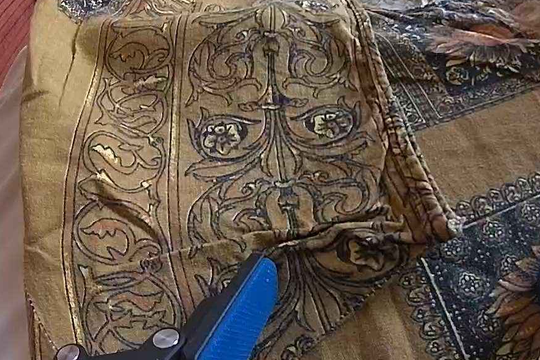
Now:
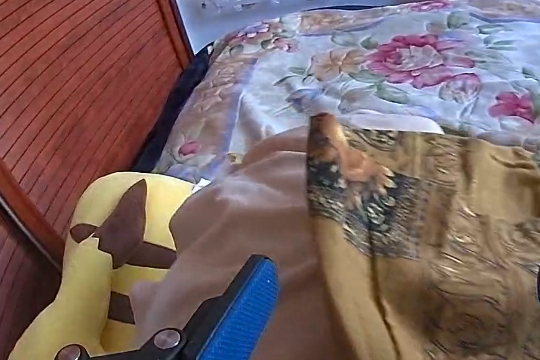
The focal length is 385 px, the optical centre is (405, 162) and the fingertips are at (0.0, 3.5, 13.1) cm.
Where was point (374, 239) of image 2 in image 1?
[86, 15]
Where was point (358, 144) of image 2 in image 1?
out of view
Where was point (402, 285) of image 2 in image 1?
[90, 31]
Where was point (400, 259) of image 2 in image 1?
[96, 18]
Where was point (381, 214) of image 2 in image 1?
[100, 3]
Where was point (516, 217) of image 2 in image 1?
[230, 0]
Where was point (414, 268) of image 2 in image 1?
[102, 19]
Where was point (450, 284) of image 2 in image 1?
[124, 22]
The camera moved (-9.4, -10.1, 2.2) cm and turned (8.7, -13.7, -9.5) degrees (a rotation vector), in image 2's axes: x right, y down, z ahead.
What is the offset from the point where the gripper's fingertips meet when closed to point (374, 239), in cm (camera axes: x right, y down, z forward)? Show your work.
In image 1: (86, 15)
Lens distortion: too large to triangulate
Estimated depth: about 14.7 cm
Right of the camera = (x - centre x) * depth / focal length = (374 - 405) * 14.7 / 385 = -1.2 cm
Down from the camera = (y - centre y) * depth / focal length = (239 - 162) * 14.7 / 385 = 2.9 cm
Offset = (right, down, depth) - fingertips = (-1.2, 2.9, 14.7) - (0.0, 3.5, 13.1) = (-1.2, -0.6, 1.6) cm
Between the fingers? no
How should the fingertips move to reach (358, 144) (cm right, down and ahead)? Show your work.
In image 1: out of view, so can't triangulate
Estimated depth: about 17.1 cm
Right of the camera = (x - centre x) * depth / focal length = (358 - 405) * 17.1 / 385 = -2.1 cm
Down from the camera = (y - centre y) * depth / focal length = (144 - 162) * 17.1 / 385 = -0.8 cm
Offset = (right, down, depth) - fingertips = (-2.1, -0.8, 17.1) - (0.0, 3.5, 13.1) = (-2.1, -4.3, 4.0) cm
Between the fingers? no
